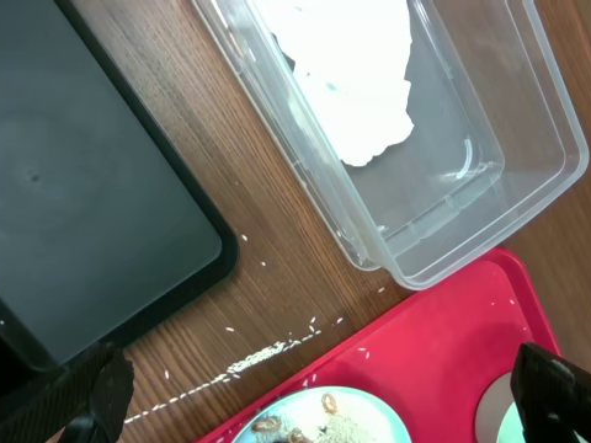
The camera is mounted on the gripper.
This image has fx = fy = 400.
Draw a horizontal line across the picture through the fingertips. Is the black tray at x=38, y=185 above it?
Yes.

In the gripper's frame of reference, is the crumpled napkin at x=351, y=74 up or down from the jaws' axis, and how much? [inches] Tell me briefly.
You need 1.5 inches up.

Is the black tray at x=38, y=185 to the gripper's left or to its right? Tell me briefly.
From what I can see, left.

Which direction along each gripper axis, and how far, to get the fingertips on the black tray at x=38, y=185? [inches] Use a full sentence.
You'd move 8.0 inches to the left, 1.1 inches down and 7.8 inches forward.

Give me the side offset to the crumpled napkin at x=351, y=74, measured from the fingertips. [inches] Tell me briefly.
0.9 inches to the right, roughly.

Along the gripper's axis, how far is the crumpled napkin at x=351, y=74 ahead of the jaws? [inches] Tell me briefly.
Approximately 10.4 inches.

